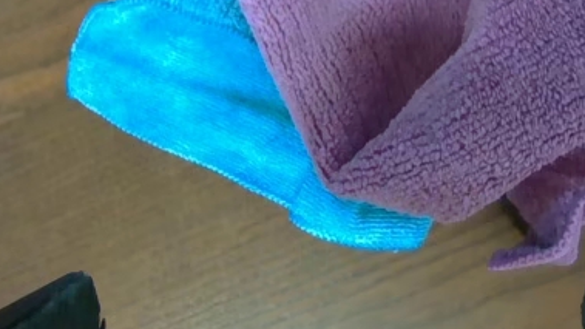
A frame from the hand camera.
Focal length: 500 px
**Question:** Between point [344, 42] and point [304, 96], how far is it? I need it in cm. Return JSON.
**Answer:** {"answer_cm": 2.5}

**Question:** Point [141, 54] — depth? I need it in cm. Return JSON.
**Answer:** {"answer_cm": 24.9}

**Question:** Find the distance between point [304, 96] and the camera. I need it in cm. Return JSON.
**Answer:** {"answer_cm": 18.6}

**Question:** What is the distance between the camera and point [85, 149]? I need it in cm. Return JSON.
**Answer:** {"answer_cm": 25.6}

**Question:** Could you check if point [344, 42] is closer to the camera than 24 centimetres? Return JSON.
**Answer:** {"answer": true}

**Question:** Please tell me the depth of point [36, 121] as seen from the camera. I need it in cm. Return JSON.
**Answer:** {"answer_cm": 26.4}

